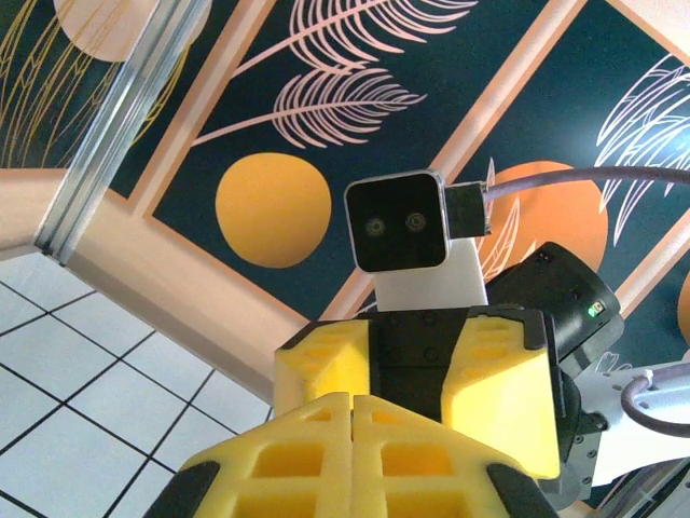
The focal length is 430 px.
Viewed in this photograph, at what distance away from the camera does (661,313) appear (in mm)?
662

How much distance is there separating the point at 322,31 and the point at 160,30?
22.3 centimetres

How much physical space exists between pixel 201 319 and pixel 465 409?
65.3cm

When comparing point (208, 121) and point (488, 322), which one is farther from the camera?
point (208, 121)

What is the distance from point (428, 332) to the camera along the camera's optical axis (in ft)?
0.596

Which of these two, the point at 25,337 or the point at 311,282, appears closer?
the point at 25,337

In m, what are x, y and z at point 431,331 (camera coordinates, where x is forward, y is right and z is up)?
(0.181, 0.038, -0.030)

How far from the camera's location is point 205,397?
21.74 inches

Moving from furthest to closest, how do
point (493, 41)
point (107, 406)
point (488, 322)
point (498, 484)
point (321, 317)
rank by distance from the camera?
1. point (321, 317)
2. point (493, 41)
3. point (107, 406)
4. point (488, 322)
5. point (498, 484)

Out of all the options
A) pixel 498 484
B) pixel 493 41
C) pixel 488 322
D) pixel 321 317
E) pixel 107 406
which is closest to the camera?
pixel 498 484

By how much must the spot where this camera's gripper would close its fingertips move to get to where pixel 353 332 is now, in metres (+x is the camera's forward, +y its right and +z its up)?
(0.064, 0.002, 0.008)

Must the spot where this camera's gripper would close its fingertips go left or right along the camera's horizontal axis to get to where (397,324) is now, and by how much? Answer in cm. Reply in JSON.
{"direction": "right", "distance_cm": 2.2}

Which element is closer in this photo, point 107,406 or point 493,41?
point 107,406

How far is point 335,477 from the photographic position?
2.39 inches

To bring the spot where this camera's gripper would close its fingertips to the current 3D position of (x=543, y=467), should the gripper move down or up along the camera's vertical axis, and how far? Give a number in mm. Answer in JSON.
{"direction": "down", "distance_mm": 19}

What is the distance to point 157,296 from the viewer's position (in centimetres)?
69.1

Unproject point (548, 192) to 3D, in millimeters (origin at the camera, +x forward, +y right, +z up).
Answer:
(627, 304, 102)

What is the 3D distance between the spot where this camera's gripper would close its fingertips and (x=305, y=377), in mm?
27

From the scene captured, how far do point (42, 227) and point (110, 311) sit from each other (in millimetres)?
188

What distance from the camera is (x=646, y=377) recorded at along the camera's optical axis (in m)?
0.301

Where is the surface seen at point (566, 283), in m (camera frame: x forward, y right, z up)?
(0.231, 0.122, -0.012)

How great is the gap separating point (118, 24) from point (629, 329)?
84.8 centimetres

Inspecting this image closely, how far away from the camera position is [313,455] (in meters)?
0.071

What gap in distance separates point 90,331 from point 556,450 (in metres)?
0.557

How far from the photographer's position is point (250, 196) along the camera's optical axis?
0.650 m

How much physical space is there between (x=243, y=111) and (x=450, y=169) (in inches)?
12.42

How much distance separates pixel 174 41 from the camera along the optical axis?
0.590 m
